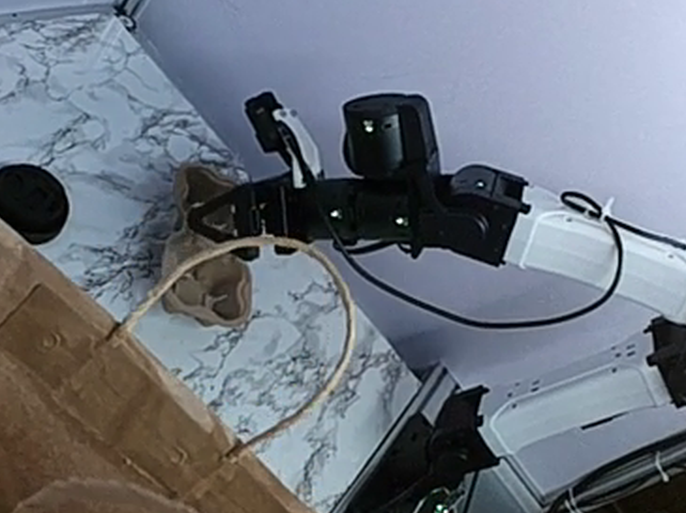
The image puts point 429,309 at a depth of 85.7 centimeters.
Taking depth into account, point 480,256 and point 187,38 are 61.7 centimeters apart.
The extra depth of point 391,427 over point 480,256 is 24.7 centimeters.
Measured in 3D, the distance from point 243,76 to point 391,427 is 52.6 centimeters.
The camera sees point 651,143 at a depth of 66.7 centimeters.
